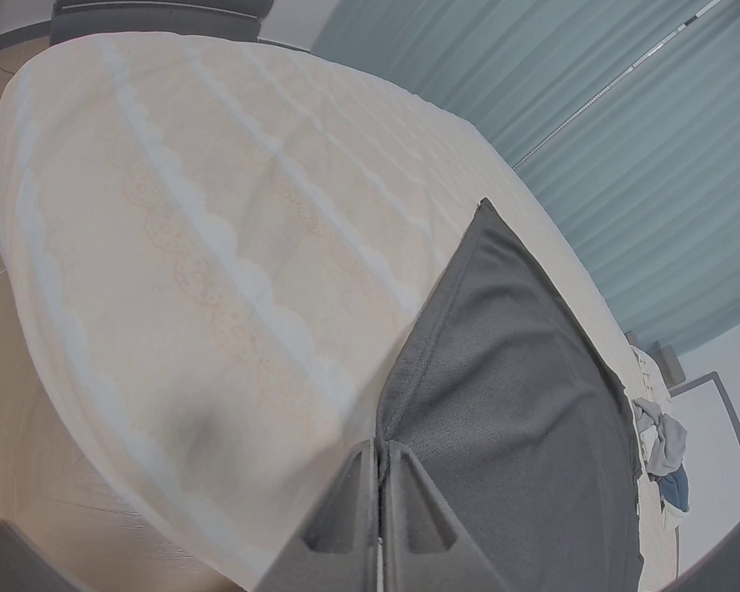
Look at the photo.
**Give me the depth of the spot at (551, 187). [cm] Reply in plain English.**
I'd say 126.7 centimeters.

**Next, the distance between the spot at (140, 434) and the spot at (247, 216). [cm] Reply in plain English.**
Just about 11.0 centimeters.

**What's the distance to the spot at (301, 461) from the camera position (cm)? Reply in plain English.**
Approximately 9.4 centimeters.

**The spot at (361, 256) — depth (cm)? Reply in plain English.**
The depth is 16.9 centimeters.

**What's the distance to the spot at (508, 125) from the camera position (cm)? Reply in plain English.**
Its depth is about 124.5 centimeters.

